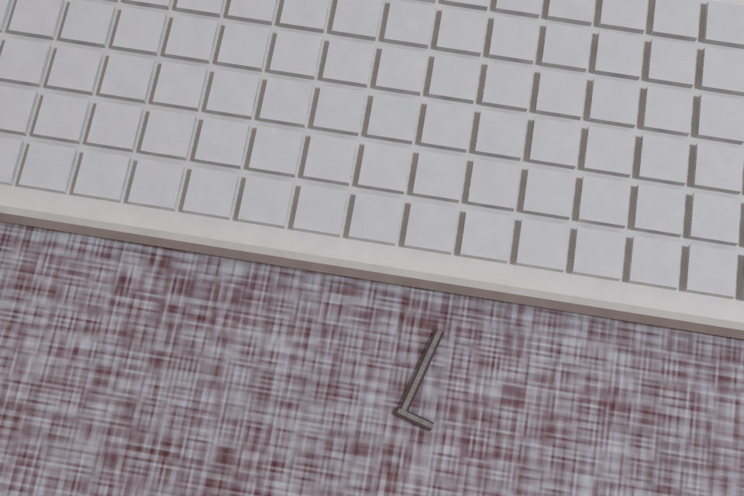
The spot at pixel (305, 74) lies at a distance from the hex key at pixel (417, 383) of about 4.5 in.
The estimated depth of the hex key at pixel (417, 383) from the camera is 14.7 in.
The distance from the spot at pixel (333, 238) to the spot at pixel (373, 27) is 3.2 in.
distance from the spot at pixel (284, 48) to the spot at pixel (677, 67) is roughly 5.5 in
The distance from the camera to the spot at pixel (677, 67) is 15.7 in.
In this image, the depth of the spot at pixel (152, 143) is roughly 15.2 in.
